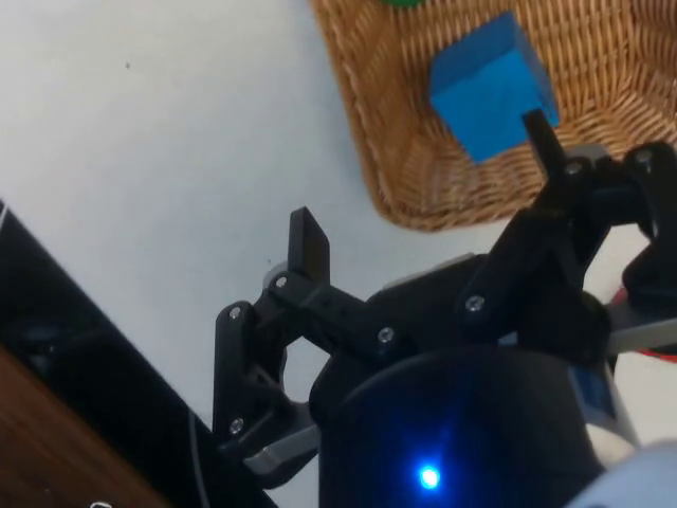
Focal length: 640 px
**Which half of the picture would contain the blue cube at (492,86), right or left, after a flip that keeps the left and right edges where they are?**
Right

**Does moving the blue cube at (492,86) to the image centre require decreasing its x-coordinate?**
Yes

